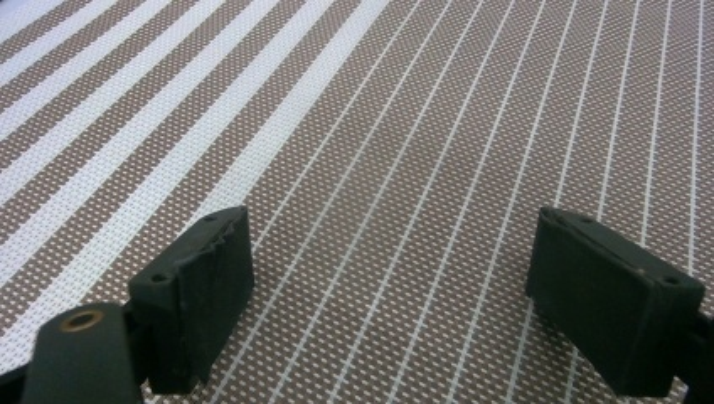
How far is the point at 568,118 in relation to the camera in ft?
0.44

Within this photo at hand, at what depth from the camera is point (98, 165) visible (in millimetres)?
122

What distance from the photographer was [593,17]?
0.16 metres

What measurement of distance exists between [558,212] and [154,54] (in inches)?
6.24

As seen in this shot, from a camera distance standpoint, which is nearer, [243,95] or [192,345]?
[192,345]

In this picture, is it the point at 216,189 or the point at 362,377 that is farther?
the point at 216,189

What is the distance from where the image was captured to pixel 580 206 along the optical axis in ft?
0.38

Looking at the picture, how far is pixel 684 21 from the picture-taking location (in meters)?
0.16

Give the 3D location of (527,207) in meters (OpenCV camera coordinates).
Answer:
(0.054, 0.002, 0.115)

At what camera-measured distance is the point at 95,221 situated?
11.2cm

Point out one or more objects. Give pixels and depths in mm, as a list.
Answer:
- striped mat [421,127]: 130 mm

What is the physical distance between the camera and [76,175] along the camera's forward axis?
120 millimetres

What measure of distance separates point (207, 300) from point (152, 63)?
0.400ft

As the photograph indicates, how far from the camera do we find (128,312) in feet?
0.20

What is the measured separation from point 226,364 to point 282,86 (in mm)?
98

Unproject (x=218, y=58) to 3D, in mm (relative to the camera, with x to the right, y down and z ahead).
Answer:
(-56, -59, 148)

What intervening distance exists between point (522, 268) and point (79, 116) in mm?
160

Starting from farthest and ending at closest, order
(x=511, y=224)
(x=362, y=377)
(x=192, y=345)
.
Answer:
(x=511, y=224)
(x=362, y=377)
(x=192, y=345)
